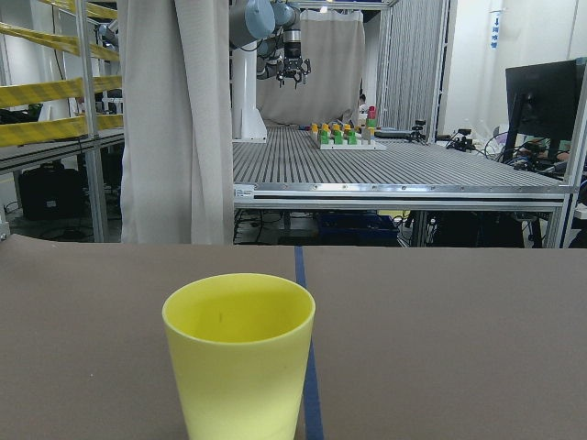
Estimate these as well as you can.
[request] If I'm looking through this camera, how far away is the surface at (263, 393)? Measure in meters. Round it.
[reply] I'd say 0.20 meters.
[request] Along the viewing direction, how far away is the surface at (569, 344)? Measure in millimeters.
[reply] The camera is 348 millimeters from the surface at (569, 344).
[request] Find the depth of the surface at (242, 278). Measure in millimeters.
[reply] Close to 252 millimeters.
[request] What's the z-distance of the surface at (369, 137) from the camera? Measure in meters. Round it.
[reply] Maybe 1.94 meters.
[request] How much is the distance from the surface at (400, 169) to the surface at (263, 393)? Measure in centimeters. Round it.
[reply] roughly 128 centimeters
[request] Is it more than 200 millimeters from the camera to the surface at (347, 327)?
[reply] yes
